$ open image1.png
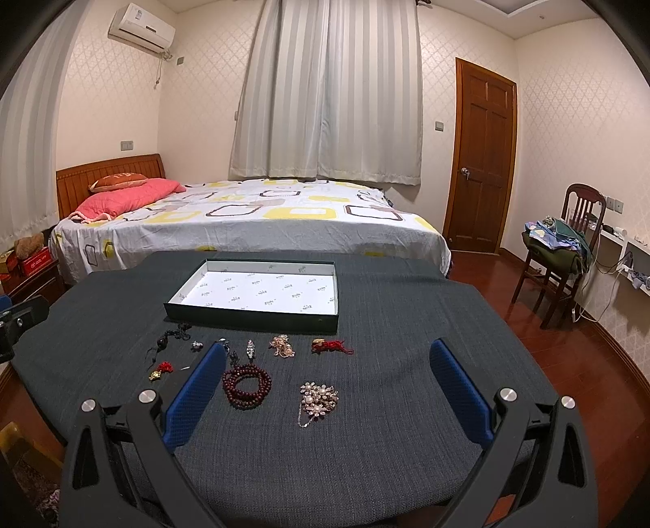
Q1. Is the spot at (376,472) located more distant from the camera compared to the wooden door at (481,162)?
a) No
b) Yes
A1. a) No

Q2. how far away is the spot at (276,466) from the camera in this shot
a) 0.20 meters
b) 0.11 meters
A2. a) 0.20 meters

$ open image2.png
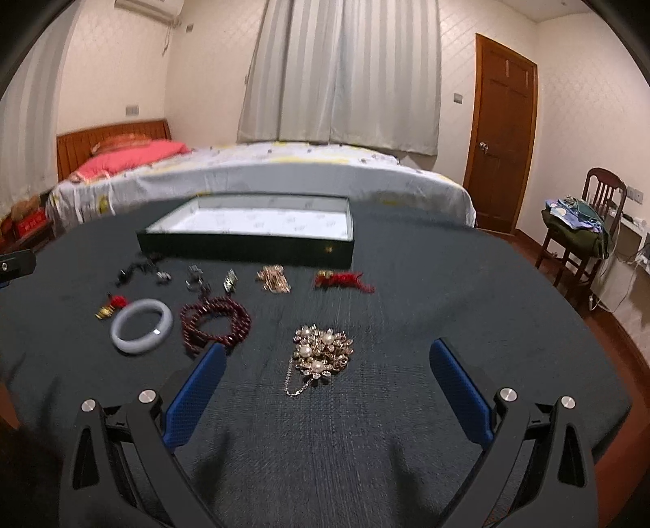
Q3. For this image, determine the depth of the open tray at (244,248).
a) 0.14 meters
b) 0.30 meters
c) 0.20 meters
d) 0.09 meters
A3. b) 0.30 meters

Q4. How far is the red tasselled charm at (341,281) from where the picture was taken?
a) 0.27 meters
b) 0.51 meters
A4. a) 0.27 meters

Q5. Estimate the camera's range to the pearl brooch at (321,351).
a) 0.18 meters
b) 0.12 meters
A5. a) 0.18 meters

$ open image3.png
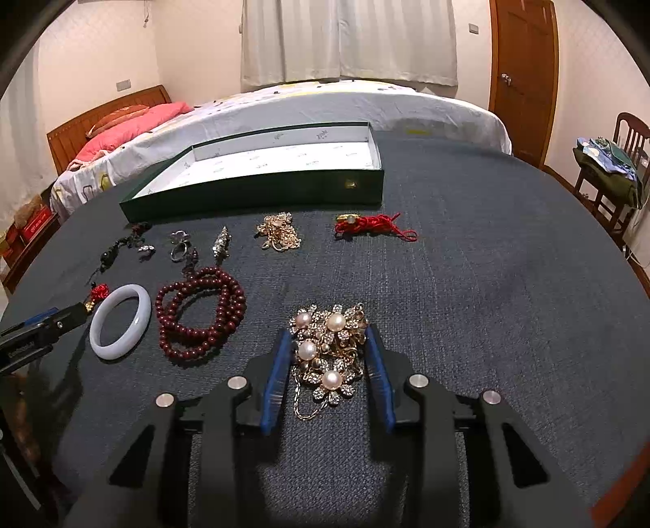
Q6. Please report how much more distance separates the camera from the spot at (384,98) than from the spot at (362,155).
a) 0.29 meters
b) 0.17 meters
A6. b) 0.17 meters

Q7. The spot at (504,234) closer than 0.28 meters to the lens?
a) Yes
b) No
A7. a) Yes

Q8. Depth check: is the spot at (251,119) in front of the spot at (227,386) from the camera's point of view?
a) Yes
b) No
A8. b) No

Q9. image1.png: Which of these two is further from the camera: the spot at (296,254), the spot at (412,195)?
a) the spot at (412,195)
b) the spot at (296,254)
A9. a) the spot at (412,195)

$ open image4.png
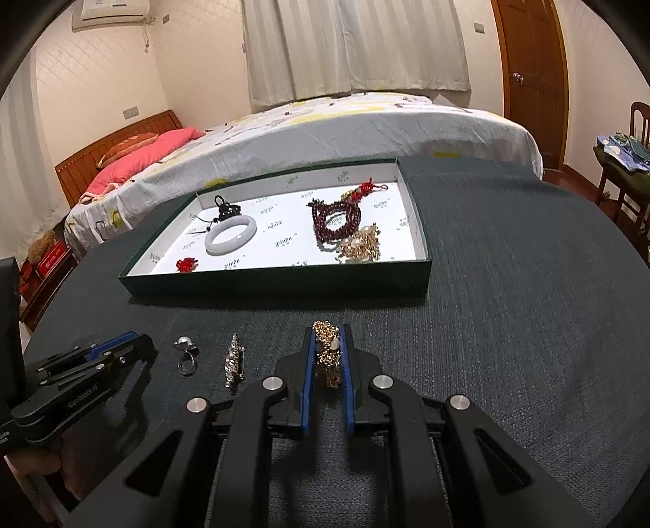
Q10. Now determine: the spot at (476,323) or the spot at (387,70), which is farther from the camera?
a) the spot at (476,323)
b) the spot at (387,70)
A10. b) the spot at (387,70)

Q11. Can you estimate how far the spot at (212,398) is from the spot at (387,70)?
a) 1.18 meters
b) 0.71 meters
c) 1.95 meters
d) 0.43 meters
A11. c) 1.95 meters

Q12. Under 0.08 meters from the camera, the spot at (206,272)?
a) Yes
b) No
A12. b) No

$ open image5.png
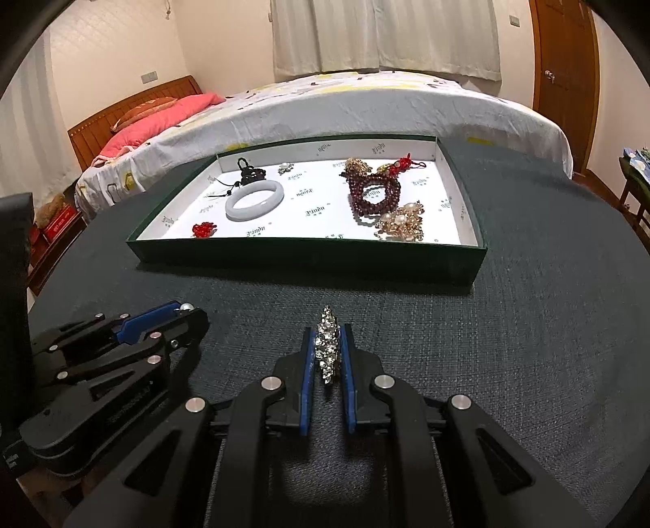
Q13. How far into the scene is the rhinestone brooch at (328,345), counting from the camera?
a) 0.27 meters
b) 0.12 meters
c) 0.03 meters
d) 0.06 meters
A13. b) 0.12 meters

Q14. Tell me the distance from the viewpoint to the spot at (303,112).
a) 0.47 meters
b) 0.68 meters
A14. a) 0.47 meters

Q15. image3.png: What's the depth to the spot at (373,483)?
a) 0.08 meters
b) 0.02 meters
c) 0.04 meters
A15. a) 0.08 meters

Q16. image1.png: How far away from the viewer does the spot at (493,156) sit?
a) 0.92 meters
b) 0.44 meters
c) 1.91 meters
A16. c) 1.91 meters

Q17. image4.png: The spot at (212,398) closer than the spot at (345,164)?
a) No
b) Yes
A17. b) Yes

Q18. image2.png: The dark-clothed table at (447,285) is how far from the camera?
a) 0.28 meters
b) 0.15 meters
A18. a) 0.28 meters

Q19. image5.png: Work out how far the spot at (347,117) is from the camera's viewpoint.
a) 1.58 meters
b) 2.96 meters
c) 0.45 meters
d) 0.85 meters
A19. c) 0.45 meters

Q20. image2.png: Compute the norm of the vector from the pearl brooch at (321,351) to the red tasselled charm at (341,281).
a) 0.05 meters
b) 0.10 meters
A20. b) 0.10 meters

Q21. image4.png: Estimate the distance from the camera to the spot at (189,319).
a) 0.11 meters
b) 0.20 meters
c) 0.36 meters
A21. b) 0.20 meters

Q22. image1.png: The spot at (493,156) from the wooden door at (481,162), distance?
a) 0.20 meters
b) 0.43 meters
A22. a) 0.20 meters

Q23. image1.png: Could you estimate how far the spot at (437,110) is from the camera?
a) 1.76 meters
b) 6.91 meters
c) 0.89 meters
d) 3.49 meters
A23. a) 1.76 meters

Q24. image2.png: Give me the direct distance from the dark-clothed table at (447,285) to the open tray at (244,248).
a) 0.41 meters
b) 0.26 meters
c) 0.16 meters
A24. b) 0.26 meters

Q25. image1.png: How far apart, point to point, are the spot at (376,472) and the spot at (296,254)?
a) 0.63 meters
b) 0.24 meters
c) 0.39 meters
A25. a) 0.63 meters

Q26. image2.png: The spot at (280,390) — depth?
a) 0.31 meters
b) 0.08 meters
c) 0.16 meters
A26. c) 0.16 meters

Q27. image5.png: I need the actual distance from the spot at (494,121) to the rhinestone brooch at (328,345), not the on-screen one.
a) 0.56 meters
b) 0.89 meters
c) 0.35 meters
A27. a) 0.56 meters

